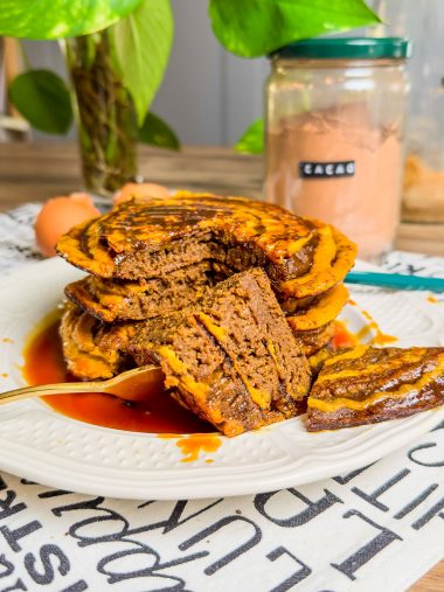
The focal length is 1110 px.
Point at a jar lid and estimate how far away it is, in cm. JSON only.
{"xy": [347, 48], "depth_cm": 56.8}
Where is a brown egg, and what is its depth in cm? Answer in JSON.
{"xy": [61, 218], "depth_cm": 62.1}
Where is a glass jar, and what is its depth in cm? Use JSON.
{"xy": [340, 136], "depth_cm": 59.3}
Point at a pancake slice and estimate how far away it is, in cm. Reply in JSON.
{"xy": [230, 356], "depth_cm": 44.5}
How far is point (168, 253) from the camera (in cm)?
50.0
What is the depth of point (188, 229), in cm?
49.6
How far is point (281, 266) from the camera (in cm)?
48.3
